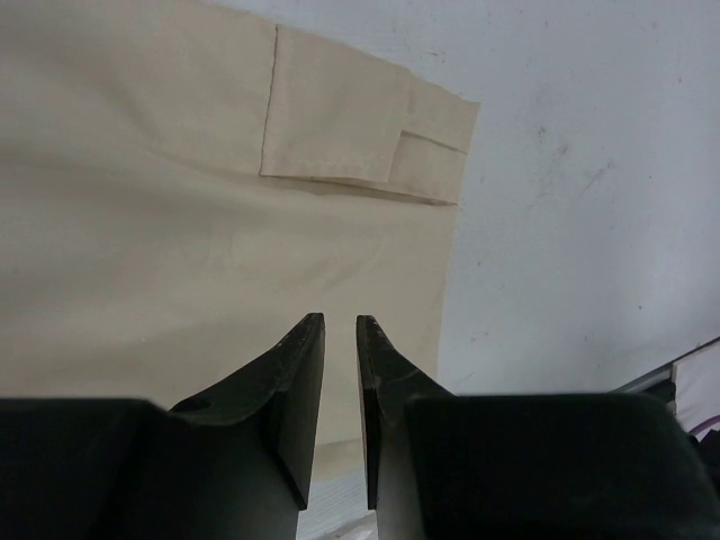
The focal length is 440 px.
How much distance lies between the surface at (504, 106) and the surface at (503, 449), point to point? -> 33.9 cm.
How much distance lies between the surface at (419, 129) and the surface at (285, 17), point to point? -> 9.8 cm.
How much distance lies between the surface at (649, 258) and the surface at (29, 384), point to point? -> 51.9 cm.
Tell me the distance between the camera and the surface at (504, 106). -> 32.6 cm.
